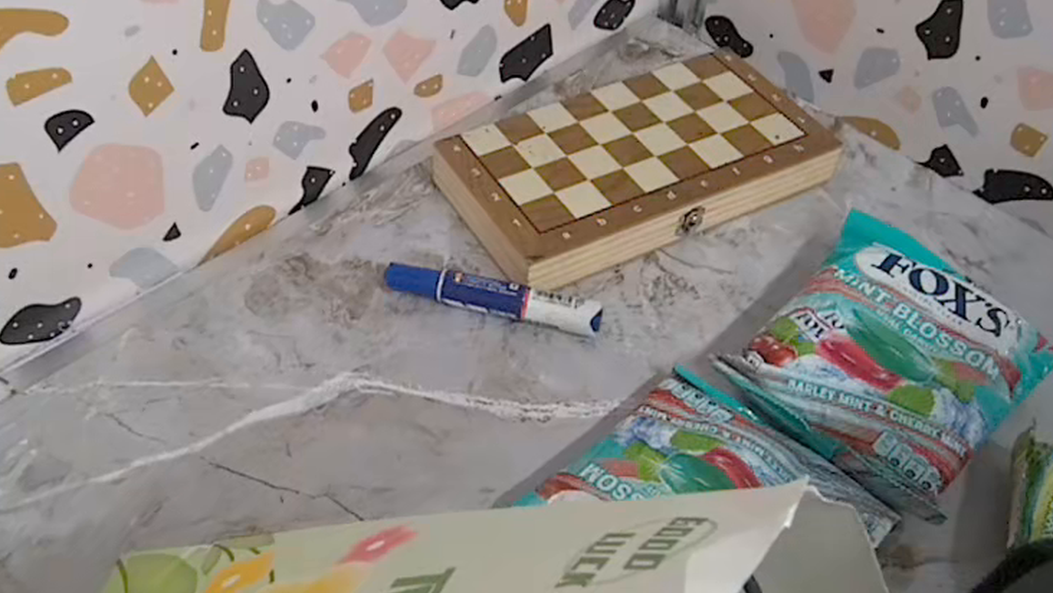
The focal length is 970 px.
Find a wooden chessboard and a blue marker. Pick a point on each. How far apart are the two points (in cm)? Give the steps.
Wooden chessboard: pixel (648, 157), depth ~ 61.8 cm
Blue marker: pixel (436, 284), depth ~ 57.0 cm
Difference across the image ~ 15.7 cm
Depth difference = 61.8 - 57.0 = 4.8 cm
Total distance = sqrt(difference across the image**2 + depth difference**2) = sqrt(15.7**2 + 4.8**2) = 16.4 cm
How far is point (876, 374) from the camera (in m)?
0.500
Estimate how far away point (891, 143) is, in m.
0.746
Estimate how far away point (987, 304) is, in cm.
53.3
